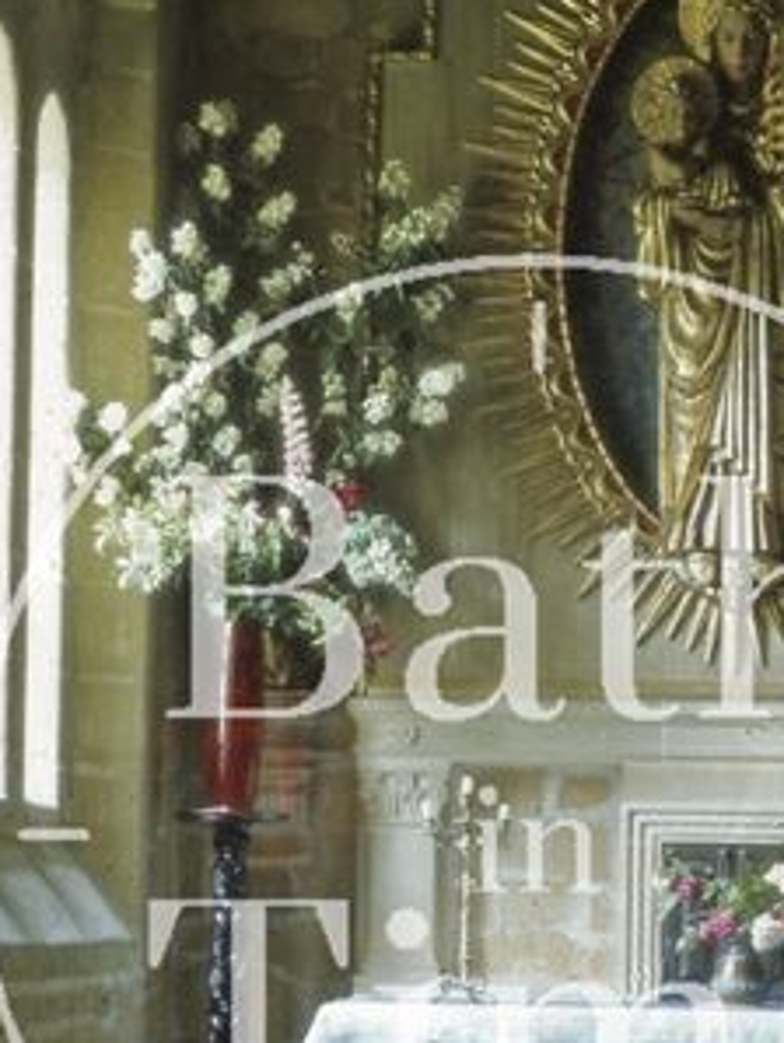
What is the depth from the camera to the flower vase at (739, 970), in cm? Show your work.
Opposite edges: (742, 936), (742, 1005)
Physical span across the view ~ 16.6 cm
Apparent span = 1005 - 936 = 69 px
Focal length ~ 2950 px
Distance = focal length * physical span / apparent span = 2950 * 16.6 / 69 = 709.7 cm
